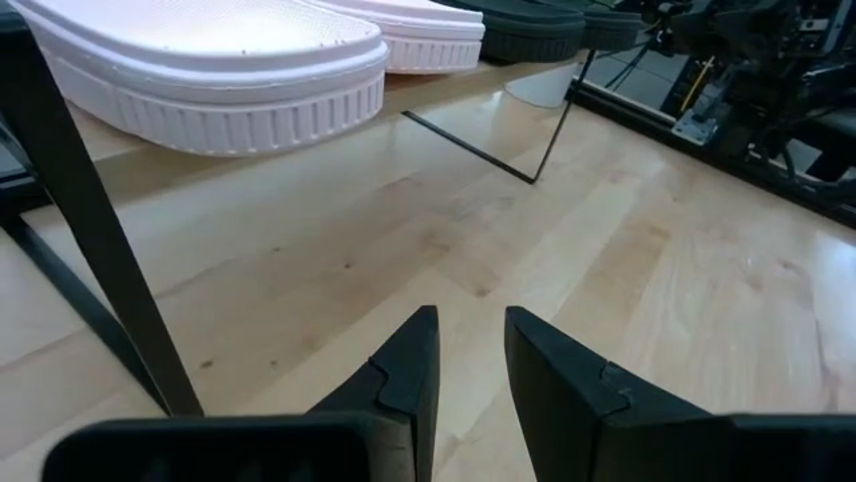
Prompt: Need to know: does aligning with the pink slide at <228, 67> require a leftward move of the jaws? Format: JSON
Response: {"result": true}

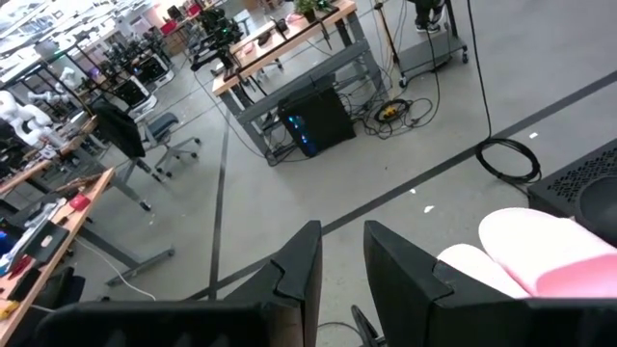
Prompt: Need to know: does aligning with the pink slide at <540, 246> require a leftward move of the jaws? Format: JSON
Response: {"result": false}

